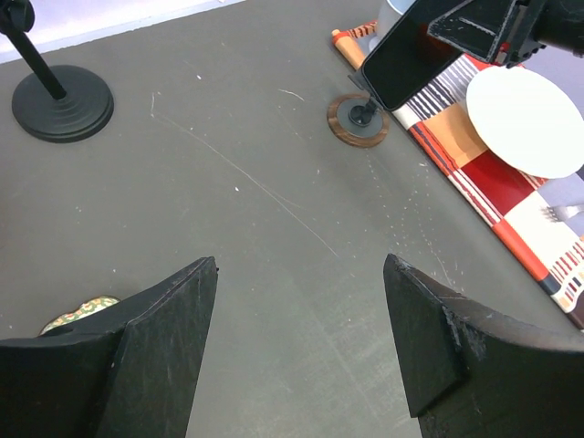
Quick one: depth of the brown-based stand near column 359, row 121? (Unit: metres)
The camera is 0.518 metres from the brown-based stand near column 359, row 121.
How far does the camera sit from the phone near column 407, row 56? (Unit: metres)
Looks like 0.410 metres.
The spot at column 175, row 338 vs the white plate near column 524, row 119, which is nearer the lens?
Looks like the spot at column 175, row 338.
Estimate the distance between the camera and the spot at column 238, row 142. (Unit: metres)
I'd say 0.479 metres.
